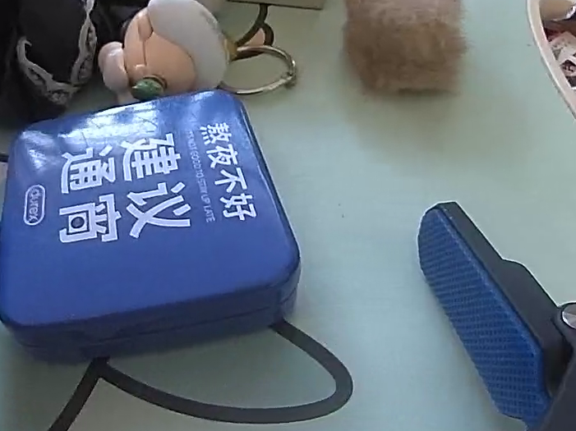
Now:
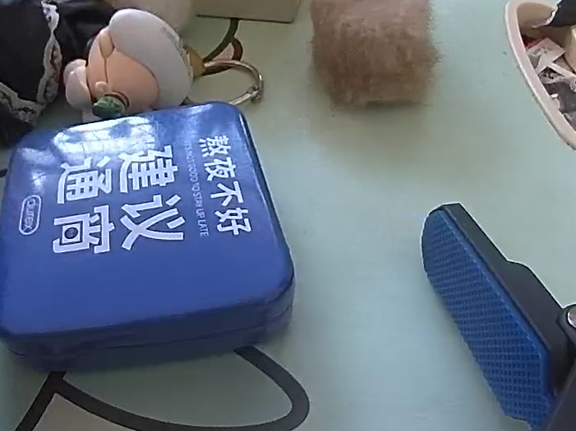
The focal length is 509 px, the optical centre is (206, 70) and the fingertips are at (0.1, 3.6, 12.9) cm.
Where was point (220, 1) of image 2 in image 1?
out of view
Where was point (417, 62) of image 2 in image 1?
[449, 51]
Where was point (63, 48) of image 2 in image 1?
[98, 30]
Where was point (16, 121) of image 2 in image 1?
[49, 103]
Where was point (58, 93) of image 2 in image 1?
[92, 76]
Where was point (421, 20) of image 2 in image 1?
[453, 11]
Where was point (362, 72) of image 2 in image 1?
[397, 59]
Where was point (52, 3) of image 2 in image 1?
out of view
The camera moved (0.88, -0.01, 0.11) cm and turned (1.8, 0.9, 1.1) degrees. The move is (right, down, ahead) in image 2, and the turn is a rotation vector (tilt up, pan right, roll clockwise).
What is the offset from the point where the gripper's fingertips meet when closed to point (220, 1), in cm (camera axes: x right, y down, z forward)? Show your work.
In image 1: out of view, so can't triangulate
Estimated depth ≈ 21.3 cm
Right of the camera = (x − centre x) × depth / focal length = (220 − 206) × 21.3 / 509 = 0.6 cm
Down from the camera = (y − centre y) × depth / focal length = (1 − 70) × 21.3 / 509 = -2.9 cm
From the fingertips = (right, down, depth) − fingertips = (0.6, -2.9, 21.3) − (0.1, 3.6, 12.9) = (0.5, -6.5, 8.4) cm
Would the fingertips close on that exact spot? no
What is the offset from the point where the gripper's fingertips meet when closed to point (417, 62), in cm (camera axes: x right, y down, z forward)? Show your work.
In image 1: (449, 51)
Lens distortion: too large to triangulate
Estimated depth ≈ 14.7 cm
Right of the camera ≈ 6.5 cm
Down from the camera ≈ -0.3 cm
From the fingertips = (right, down, depth) − fingertips = (6.5, -0.3, 14.7) − (0.1, 3.6, 12.9) = (6.4, -3.9, 1.8) cm
Would the fingertips close on that exact spot? no
